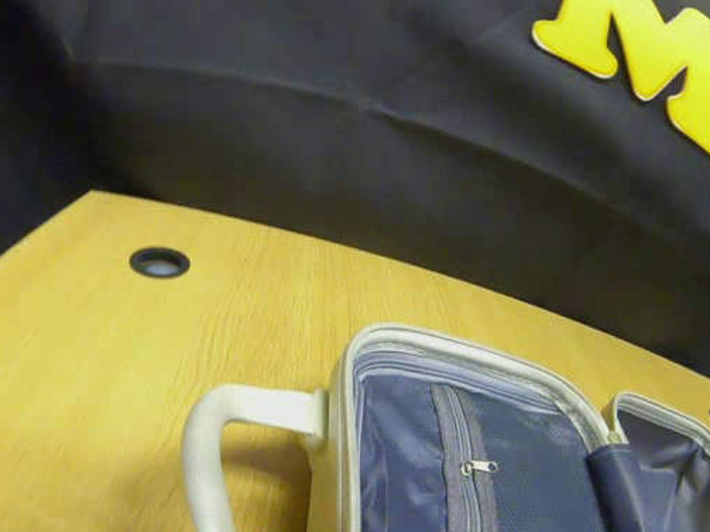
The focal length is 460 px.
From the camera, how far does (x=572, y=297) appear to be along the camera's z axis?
0.57m

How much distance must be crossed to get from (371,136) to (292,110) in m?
0.09

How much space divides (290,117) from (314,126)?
0.03 m

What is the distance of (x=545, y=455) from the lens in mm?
242

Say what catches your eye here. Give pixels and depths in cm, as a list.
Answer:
- pale wooden worktop (6, 462): 13.9 cm

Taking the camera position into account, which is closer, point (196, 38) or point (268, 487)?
point (268, 487)

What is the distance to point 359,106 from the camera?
1.478ft

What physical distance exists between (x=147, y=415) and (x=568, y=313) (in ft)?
1.85

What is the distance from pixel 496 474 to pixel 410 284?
0.30m

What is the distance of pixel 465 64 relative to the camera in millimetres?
433

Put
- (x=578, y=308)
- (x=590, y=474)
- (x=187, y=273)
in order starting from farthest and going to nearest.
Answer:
(x=578, y=308), (x=187, y=273), (x=590, y=474)

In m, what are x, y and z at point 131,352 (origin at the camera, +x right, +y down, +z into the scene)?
(-0.135, 0.057, 0.245)

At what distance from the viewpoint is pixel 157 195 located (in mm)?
480

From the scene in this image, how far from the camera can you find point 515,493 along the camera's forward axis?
20.5cm

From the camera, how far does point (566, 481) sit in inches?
8.90

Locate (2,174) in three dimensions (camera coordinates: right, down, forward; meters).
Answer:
(-0.406, -0.155, 0.418)

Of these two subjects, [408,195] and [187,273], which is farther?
[408,195]

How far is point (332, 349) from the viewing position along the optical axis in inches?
12.70
